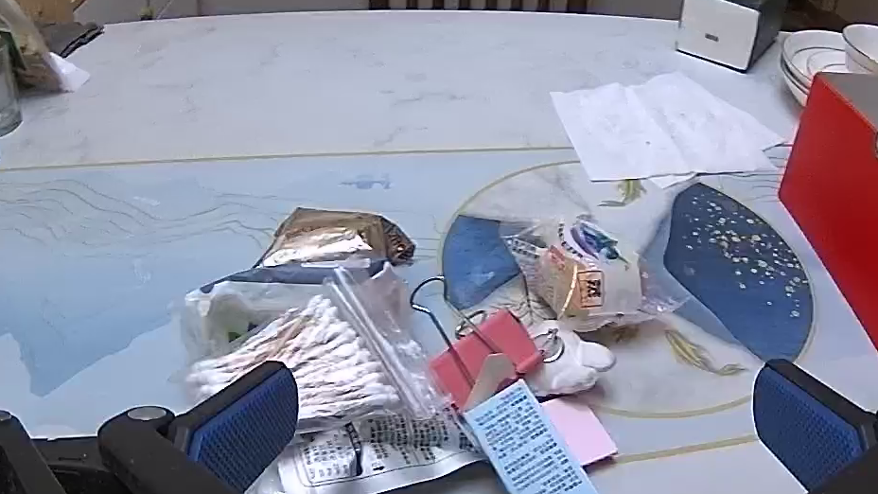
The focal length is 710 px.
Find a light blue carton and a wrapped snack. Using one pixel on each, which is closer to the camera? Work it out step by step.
Light blue carton: pixel (535, 463), depth: about 28.5 cm
Wrapped snack: pixel (583, 273), depth: about 37.7 cm
Depths: 28.5 < 37.7
Closer to the camera: light blue carton
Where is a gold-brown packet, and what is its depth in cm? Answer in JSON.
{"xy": [337, 235], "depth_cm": 38.6}
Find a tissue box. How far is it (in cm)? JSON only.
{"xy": [729, 22], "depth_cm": 71.7}
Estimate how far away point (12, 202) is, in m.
0.449
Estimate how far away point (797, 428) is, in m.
0.115
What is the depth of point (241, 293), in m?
0.299
